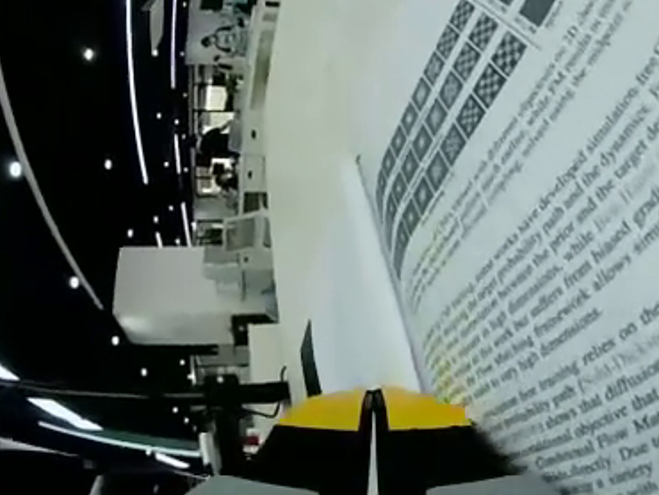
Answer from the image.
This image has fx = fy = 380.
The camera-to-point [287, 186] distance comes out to 46.9 centimeters.
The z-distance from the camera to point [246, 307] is 428.6 centimeters.
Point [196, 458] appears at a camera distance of 43.9 centimeters.
